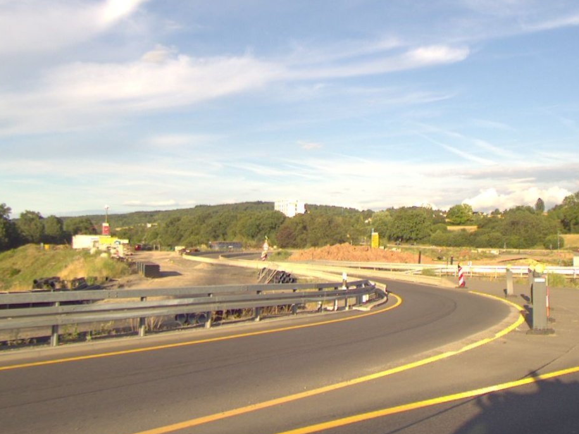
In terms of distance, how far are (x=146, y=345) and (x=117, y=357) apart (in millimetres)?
1469

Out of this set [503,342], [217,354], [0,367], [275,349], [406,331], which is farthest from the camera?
[406,331]

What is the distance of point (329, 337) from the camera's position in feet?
40.7

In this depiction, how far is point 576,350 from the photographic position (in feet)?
35.2

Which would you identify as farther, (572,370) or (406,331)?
(406,331)

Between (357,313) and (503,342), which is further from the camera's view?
(357,313)

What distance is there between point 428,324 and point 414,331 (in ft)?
5.91

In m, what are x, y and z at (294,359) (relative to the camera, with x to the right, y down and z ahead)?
(0.07, 2.11, 9.55)

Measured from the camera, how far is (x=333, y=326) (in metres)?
14.5

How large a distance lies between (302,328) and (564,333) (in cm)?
562

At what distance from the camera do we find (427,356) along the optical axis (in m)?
9.94

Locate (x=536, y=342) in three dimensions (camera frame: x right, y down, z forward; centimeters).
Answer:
(459, 226, 1163)

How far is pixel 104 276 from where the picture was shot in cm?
4757

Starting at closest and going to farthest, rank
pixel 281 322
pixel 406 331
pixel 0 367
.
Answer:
pixel 0 367 → pixel 406 331 → pixel 281 322

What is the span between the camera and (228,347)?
10734 millimetres

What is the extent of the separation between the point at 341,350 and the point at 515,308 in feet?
41.3

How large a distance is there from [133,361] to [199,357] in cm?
101

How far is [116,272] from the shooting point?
48167mm

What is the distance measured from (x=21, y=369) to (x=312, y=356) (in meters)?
4.30

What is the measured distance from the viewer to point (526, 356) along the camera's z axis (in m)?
9.95

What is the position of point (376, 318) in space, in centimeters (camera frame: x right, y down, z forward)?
(236, 265, 1690)

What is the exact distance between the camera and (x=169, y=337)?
1187 cm
